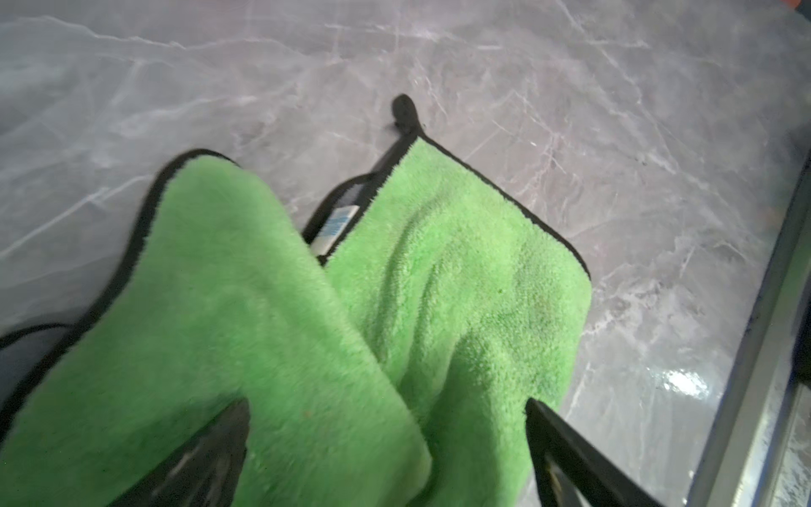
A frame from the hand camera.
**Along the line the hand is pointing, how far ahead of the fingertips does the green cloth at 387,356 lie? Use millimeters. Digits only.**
32

